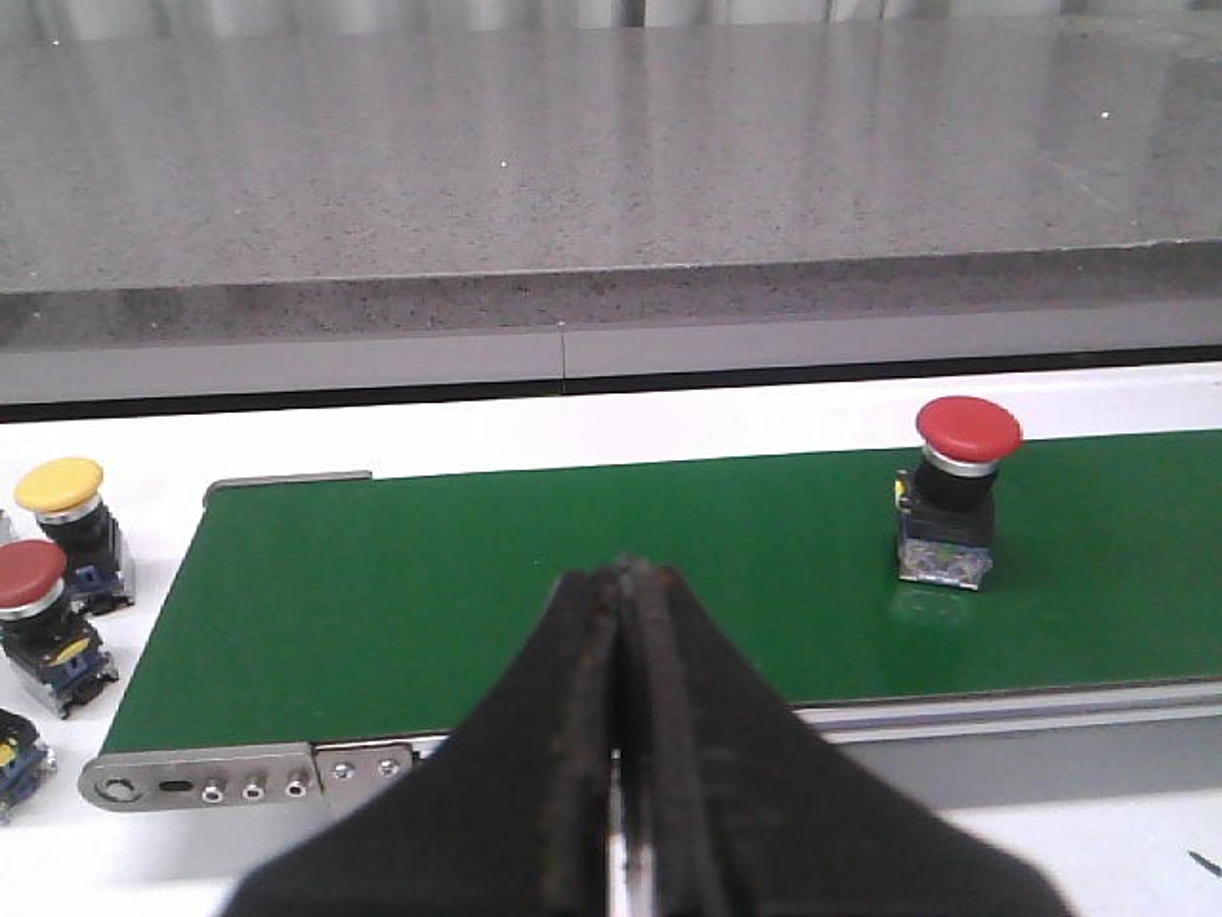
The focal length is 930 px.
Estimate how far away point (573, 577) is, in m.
0.12
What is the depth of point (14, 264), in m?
0.59
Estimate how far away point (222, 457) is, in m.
0.58
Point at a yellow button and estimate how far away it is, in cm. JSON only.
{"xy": [58, 486], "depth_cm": 44.4}
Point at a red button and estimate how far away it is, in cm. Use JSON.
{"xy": [965, 428], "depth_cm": 37.2}
